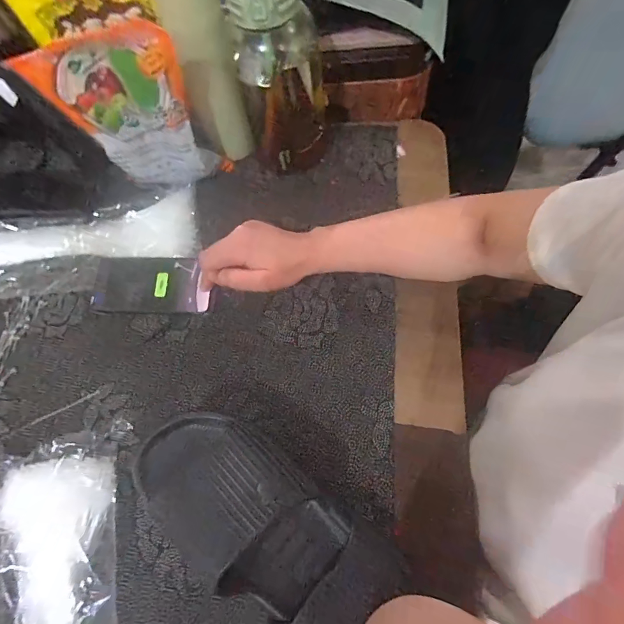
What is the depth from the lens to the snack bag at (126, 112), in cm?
45.2
